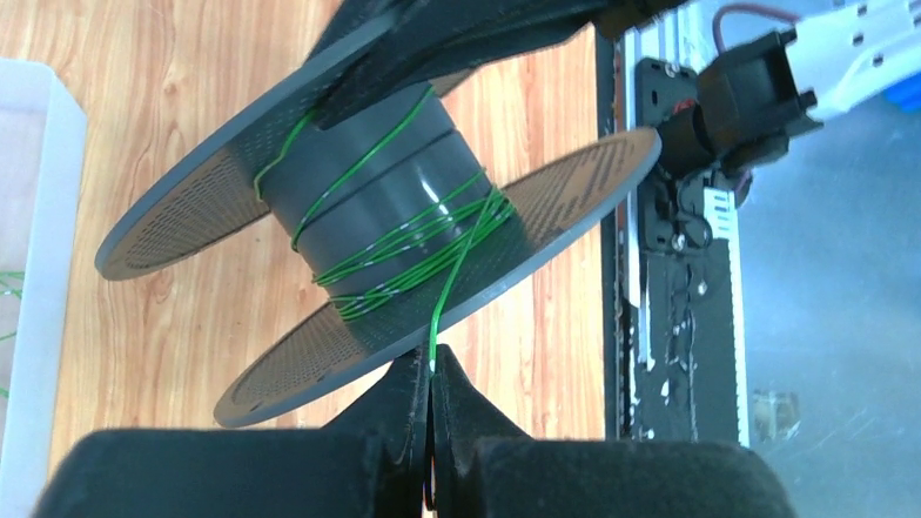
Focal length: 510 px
the white tray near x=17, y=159 left/right of gripper - Left.
fingertip approach offset of the white tray - 20 cm.
